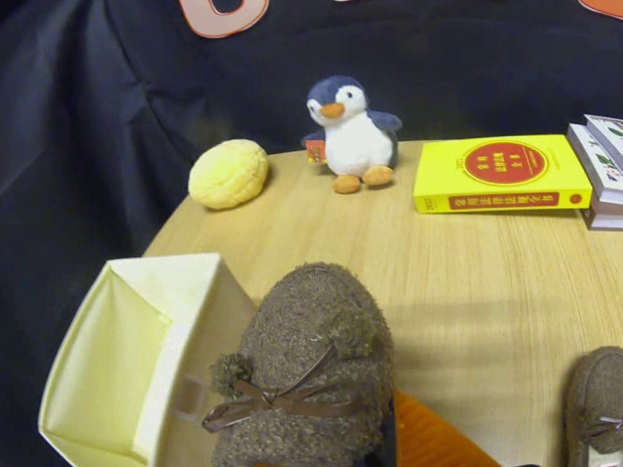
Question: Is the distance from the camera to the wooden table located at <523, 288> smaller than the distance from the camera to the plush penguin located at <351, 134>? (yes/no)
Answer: yes

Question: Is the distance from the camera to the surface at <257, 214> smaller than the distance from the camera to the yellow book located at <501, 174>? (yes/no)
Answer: no

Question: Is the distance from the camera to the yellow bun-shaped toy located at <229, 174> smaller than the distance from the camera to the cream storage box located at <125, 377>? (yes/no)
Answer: no

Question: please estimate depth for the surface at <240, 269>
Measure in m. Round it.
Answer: 0.50

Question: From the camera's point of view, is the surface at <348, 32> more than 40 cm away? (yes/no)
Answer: yes

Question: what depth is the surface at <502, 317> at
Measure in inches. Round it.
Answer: 12

